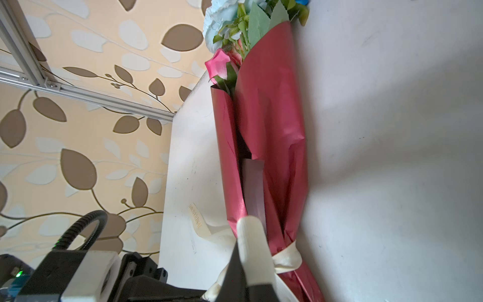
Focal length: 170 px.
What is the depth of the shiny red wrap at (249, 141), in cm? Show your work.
Physical size ≈ 9.8 cm
Opposite edges: (218, 145), (304, 135)
Apparent size = √((304 − 218)² + (145 − 135)²) = 87 px
Depth = focal length × physical size / apparent size = 170 × 9.8 / 87 = 19.1 cm
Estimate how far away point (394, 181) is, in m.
0.121
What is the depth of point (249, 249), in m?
0.078
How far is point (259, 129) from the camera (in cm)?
17.9
